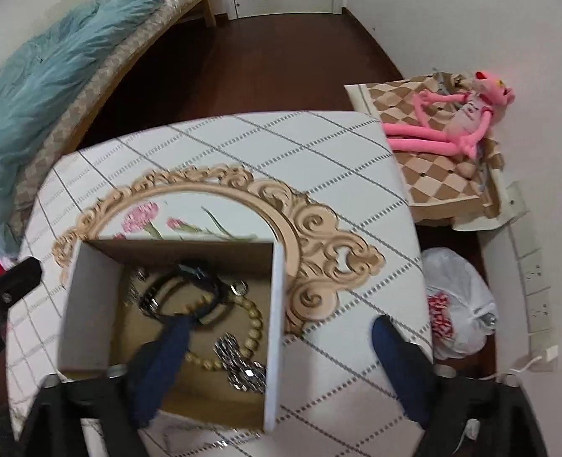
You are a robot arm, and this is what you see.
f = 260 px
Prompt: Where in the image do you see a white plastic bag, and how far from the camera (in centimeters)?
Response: (x=458, y=302), 44.2 cm

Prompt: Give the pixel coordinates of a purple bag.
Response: Not in frame.

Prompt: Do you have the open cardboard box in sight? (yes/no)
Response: Yes.

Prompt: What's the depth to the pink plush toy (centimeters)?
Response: 46.4 cm.

